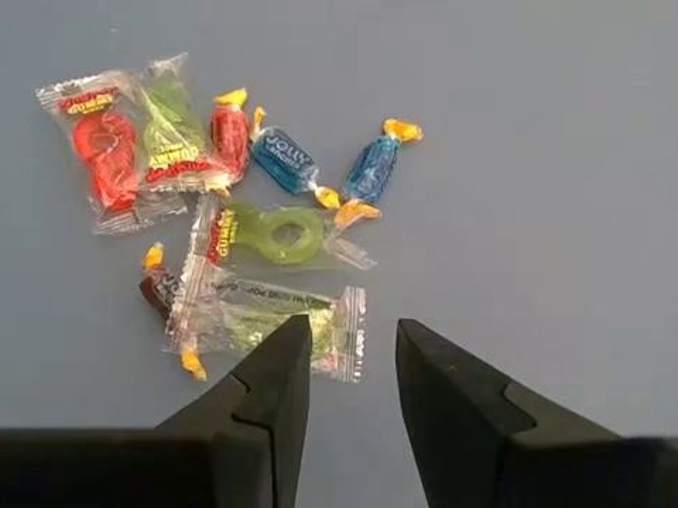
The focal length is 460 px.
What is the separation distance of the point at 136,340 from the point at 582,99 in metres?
0.231

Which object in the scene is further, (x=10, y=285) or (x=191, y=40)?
(x=191, y=40)

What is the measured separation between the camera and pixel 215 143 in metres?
0.193

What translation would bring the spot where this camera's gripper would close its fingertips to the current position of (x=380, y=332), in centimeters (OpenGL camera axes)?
(1.2, -1.3, -7.8)

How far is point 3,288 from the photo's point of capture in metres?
0.176

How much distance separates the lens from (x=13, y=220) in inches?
7.21

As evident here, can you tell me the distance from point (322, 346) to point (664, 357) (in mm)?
143

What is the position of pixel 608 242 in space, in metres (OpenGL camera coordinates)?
(0.119, 0.005, -0.207)

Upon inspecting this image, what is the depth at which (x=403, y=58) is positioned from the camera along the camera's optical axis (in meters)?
0.222

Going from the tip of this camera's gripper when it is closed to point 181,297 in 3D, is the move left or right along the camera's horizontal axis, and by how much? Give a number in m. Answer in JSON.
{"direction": "left", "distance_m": 0.065}

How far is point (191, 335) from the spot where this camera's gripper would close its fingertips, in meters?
0.086

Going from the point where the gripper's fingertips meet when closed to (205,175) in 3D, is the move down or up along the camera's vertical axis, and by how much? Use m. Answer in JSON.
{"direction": "up", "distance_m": 0.051}

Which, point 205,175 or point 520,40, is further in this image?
point 520,40

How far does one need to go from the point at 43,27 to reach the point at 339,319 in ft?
0.642

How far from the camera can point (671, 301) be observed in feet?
0.666

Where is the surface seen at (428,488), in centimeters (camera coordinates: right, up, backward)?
(1.6, -4.4, -8.5)

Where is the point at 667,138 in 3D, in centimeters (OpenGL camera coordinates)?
(15.6, 5.5, -22.4)

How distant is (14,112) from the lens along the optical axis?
0.642 ft

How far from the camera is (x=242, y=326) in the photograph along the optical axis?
17.3 cm

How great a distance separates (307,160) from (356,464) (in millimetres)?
123

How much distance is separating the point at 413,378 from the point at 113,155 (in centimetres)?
16.1

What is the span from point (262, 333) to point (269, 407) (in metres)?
0.114

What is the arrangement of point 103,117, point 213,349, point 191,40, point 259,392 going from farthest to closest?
point 191,40
point 103,117
point 213,349
point 259,392

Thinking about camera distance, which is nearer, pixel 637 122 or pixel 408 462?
pixel 408 462

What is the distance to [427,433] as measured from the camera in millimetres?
85

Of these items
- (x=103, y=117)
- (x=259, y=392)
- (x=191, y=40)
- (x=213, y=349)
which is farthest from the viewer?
(x=191, y=40)

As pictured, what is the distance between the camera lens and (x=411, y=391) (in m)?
0.093
